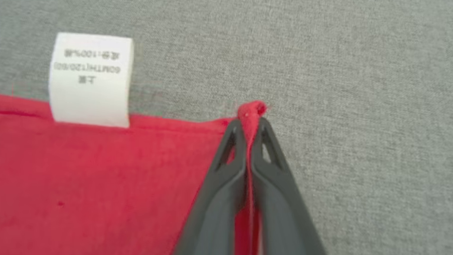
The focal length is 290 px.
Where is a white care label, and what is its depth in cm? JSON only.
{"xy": [92, 58], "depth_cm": 10.0}
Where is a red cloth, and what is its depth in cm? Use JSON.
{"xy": [24, 208], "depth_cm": 10.5}
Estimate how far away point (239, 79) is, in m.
0.15
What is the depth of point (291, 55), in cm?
15.7
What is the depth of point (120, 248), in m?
0.10
